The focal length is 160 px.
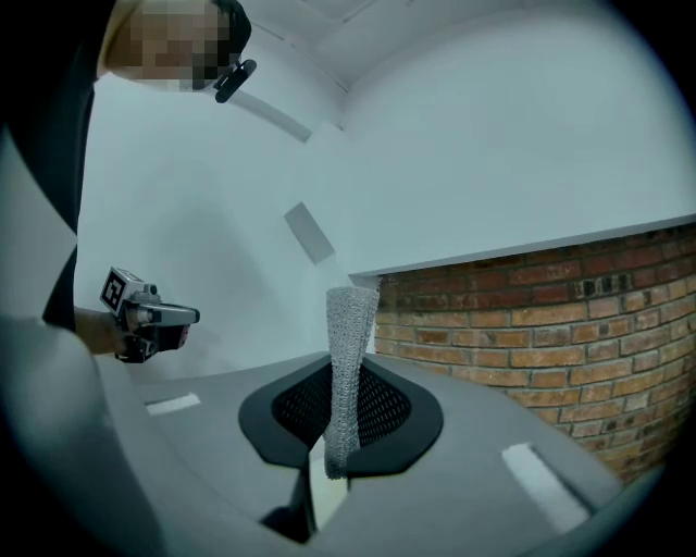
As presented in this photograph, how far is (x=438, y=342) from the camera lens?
46.7 cm

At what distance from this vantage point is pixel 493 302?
0.375 m

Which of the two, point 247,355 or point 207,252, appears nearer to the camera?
point 207,252

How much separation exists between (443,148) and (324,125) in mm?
563

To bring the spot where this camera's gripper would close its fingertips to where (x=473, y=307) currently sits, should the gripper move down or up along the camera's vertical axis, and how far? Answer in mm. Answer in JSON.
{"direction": "down", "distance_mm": 45}

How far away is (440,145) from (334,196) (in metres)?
0.416

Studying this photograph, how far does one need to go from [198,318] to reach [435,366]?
2.061ft

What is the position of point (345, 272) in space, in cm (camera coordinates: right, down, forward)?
(-1.1, -0.8, 60.2)

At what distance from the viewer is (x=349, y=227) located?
2.071 feet

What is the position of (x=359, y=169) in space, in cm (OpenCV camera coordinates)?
(4.9, -46.5, 65.0)

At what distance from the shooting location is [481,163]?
1.014ft

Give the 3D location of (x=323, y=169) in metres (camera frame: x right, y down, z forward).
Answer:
(-0.098, -0.418, 0.581)

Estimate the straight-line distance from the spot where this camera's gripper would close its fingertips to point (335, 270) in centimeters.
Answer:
48.2

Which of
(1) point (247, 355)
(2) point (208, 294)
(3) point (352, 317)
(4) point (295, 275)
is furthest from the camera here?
(4) point (295, 275)

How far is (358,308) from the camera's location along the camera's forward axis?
0.094m

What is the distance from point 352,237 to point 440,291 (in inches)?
14.40

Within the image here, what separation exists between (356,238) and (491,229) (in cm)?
42.4

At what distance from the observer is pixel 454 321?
447 millimetres

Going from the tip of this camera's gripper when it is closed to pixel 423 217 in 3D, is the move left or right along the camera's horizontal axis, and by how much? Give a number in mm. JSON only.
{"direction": "right", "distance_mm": 217}

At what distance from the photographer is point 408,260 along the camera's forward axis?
0.439 m

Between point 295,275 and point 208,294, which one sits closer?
point 208,294

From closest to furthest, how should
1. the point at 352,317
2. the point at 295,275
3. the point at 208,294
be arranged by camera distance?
the point at 352,317
the point at 208,294
the point at 295,275

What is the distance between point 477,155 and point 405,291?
0.493m

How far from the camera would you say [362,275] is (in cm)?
61.9

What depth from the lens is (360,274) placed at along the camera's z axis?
0.604m

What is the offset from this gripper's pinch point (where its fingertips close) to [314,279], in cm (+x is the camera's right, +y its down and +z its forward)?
(-13.0, -3.5, 55.8)
